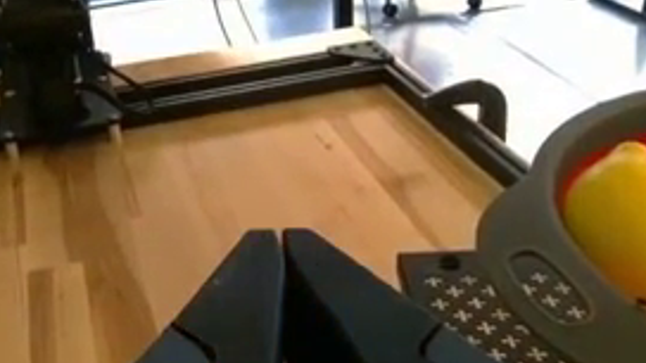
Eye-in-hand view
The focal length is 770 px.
### Looking at this photo, what's the depth of the point at <371, 181>? Reply in plain English.
Its depth is about 28.1 in.

### Looking at this photo, what's the depth of the point at <613, 274>? Reply in plain English.
Its depth is about 10.4 in.

### Looking at this photo, what's the depth of the point at <198, 172>? Reply in plain English.
Its depth is about 28.7 in.

### Looking at this photo, what's the depth of the point at <504, 236>? Reply in plain English.
Its depth is about 10.4 in.

